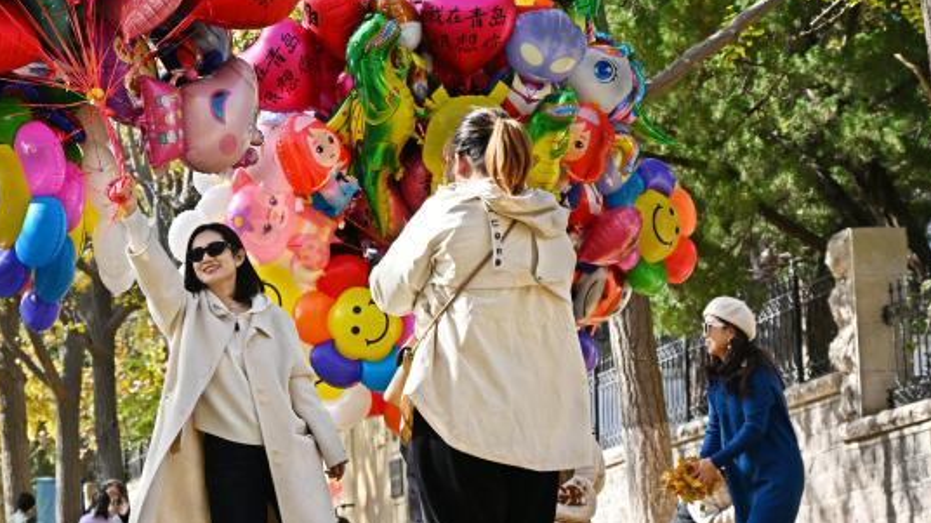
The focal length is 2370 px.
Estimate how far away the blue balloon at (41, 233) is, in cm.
1120.3
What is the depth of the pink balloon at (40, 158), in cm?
1136.7
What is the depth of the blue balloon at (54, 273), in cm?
1145.3
